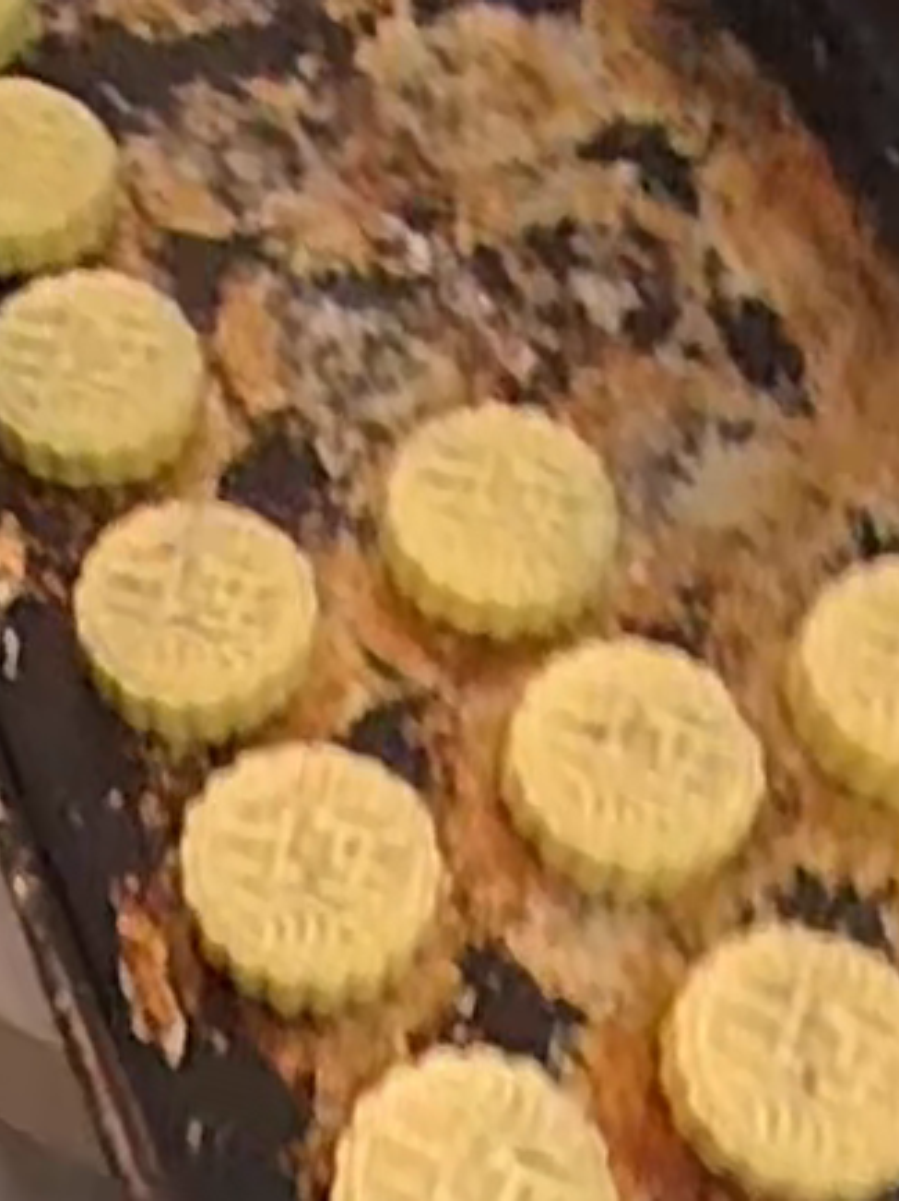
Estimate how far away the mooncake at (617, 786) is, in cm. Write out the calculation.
Edge pixels: (500, 769), (767, 769)
True span ≈ 7.4 cm
Span in the image = 767 - 500 = 267 px
Focal length ≈ 2070 px
Distance from the camera = focal length · true span / span in the image = 2070 · 7.4 / 267 = 57.4 cm
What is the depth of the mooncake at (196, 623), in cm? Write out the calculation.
Edge pixels: (196, 500), (196, 746)
True span ≈ 7.1 cm
Span in the image = 746 - 500 = 246 px
Distance from the camera = focal length · true span / span in the image = 2070 · 7.1 / 246 = 59.7 cm
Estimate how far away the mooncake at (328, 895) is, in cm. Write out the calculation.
Edge pixels: (313, 742), (313, 1013)
True span ≈ 7.2 cm
Span in the image = 1013 - 742 = 271 px
Distance from the camera = focal length · true span / span in the image = 2070 · 7.2 / 271 = 55.0 cm
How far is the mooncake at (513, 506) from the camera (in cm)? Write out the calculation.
Edge pixels: (377, 520), (620, 520)
True span ≈ 7.2 cm
Span in the image = 620 - 377 = 243 px
Distance from the camera = focal length · true span / span in the image = 2070 · 7.2 / 243 = 61.3 cm
